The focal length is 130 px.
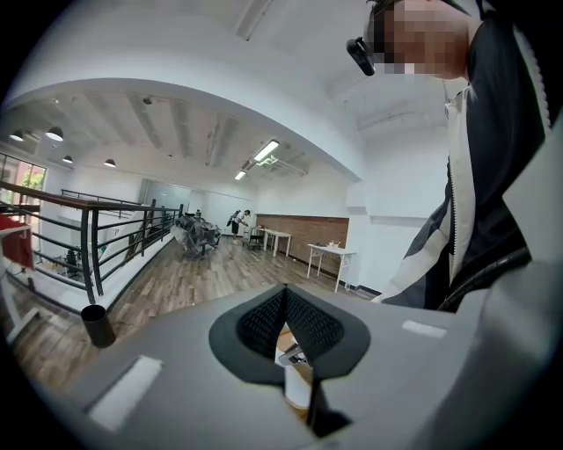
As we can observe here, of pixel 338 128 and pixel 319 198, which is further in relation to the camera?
pixel 319 198

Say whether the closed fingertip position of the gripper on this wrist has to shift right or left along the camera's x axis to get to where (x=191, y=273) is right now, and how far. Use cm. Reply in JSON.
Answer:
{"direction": "left", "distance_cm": 158.7}

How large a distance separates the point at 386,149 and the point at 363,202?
3.913 feet

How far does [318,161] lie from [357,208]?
2055mm

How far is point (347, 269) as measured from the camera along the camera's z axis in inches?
96.45

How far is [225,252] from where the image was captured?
3618 mm

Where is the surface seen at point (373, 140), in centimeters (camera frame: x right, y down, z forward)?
(191.8, -170.3, 222.8)

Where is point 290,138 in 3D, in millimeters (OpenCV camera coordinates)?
(98, -1023, 1495)

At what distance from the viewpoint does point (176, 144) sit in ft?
12.385

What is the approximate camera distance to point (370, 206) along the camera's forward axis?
2253mm

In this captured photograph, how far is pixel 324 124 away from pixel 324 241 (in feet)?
8.599

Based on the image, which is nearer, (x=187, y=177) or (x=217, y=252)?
(x=217, y=252)

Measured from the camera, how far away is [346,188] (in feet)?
9.443

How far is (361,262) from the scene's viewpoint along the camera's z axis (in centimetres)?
224.3

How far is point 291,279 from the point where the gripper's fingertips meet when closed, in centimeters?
271.7

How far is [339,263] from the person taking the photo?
111.30 inches

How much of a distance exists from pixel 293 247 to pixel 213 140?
430.0 centimetres

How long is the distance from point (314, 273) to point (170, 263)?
315.1cm

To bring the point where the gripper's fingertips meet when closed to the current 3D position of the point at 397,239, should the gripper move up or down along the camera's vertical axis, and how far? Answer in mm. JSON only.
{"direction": "down", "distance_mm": 283}

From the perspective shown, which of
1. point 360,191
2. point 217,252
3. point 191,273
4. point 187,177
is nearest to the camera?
point 191,273

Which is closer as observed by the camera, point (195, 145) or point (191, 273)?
point (191, 273)

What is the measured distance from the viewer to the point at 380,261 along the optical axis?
206.3cm

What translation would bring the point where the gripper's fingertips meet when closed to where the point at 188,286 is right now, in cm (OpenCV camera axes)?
(-136.2, 89.7, 144.5)

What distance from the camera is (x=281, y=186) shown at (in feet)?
17.023

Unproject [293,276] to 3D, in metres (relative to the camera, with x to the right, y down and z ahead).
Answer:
(0.229, 1.222, 2.738)

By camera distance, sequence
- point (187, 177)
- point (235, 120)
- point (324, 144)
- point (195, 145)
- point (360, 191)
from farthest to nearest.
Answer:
point (187, 177) > point (195, 145) > point (235, 120) > point (360, 191) > point (324, 144)

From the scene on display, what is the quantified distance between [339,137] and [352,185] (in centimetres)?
101.8
